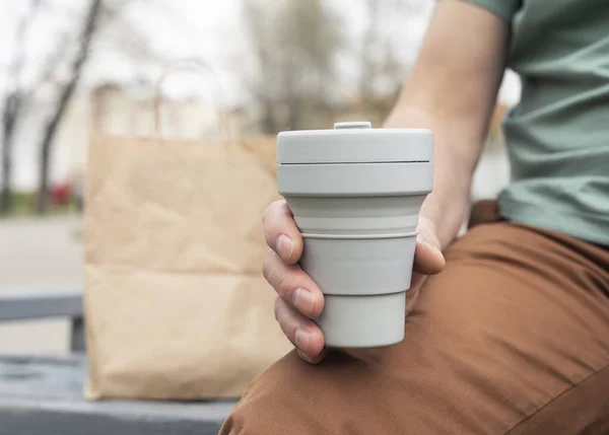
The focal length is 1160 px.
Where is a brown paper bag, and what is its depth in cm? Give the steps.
Location: (178, 268)
Edge pixels: (176, 397), (180, 140)
Apparent span = √((180 - 176)² + (397 - 140)²) = 257 px
Physical span ≈ 26.7 cm
Depth = focal length · physical span / apparent span = 1160 · 26.7 / 257 = 120.5 cm
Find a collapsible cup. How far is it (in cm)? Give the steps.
Location: (358, 221)
Edge pixels: (350, 124), (366, 347)
Apparent span = √((366 - 350)² + (347 - 124)²) = 224 px
Physical span ≈ 13.6 cm
Depth = focal length · physical span / apparent span = 1160 · 13.6 / 224 = 70.4 cm
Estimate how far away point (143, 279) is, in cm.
119.5
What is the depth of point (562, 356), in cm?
81.2
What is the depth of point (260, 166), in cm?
121.2
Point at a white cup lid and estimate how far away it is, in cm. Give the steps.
Location: (354, 144)
Edge pixels: (277, 146), (431, 144)
Apparent span = √((431 - 277)² + (146 - 144)²) = 154 px
Physical span ≈ 9.2 cm
Depth = focal length · physical span / apparent span = 1160 · 9.2 / 154 = 69.3 cm
